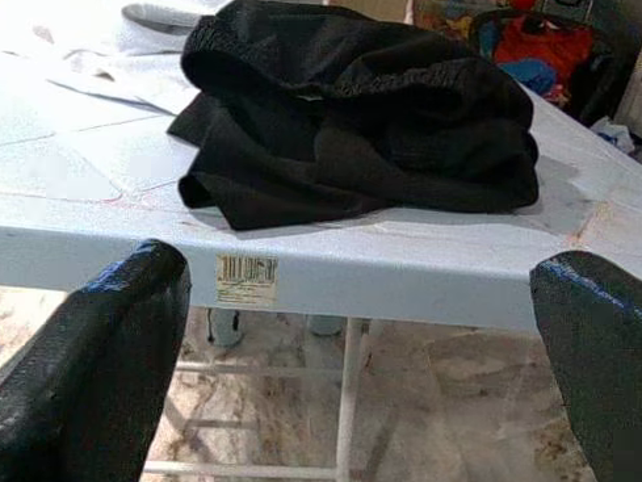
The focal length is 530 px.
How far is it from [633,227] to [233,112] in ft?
0.94

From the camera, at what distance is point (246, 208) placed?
293 mm

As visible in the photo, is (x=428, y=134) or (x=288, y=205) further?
(x=428, y=134)

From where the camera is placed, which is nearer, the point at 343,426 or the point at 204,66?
the point at 204,66

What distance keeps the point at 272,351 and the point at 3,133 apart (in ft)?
3.18

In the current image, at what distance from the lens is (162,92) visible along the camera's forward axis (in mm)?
462

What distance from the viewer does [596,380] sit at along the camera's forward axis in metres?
0.08

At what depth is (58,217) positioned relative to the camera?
28.5 cm

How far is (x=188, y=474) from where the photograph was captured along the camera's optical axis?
99.0 centimetres

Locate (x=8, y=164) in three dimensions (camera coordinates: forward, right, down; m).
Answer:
(0.335, -0.201, -0.049)

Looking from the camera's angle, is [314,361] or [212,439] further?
[314,361]

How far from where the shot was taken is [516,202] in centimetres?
35.8

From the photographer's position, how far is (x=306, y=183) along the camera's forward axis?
0.31 m

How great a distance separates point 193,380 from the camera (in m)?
1.18

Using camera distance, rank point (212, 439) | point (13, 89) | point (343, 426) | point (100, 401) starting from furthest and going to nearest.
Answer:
1. point (212, 439)
2. point (343, 426)
3. point (13, 89)
4. point (100, 401)

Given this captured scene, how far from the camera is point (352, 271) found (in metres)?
0.29

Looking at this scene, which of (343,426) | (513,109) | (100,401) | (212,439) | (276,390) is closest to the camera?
(100,401)

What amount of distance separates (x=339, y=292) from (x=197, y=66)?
0.19 metres

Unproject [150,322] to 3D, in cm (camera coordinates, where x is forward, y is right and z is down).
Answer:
(8.1, -2.6, 1.3)

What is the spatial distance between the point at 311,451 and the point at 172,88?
83.0 cm

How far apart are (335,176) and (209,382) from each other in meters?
0.97

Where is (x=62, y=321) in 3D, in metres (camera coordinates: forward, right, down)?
(0.068, -0.034, 0.010)

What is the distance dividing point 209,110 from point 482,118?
0.658ft
